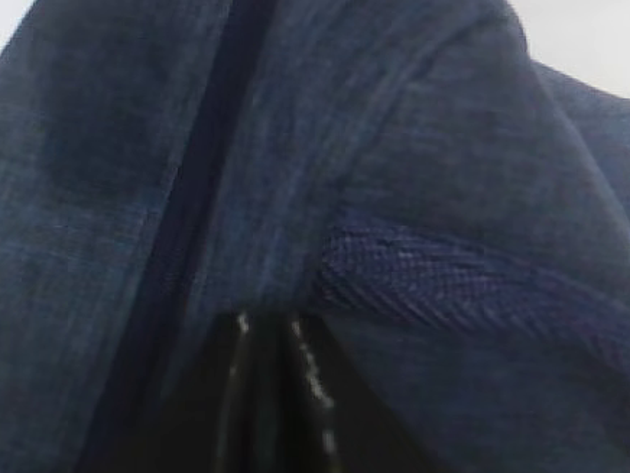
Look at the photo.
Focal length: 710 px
The depth of the handle strap at (483, 288) is 12.7 centimeters.
The up/down move of the end effector in its own frame that lines it up with the handle strap at (483, 288) is 1.2 centimeters up.
For the fingers to line up with the handle strap at (483, 288), the hand should shift 3.8 centimeters to the right.
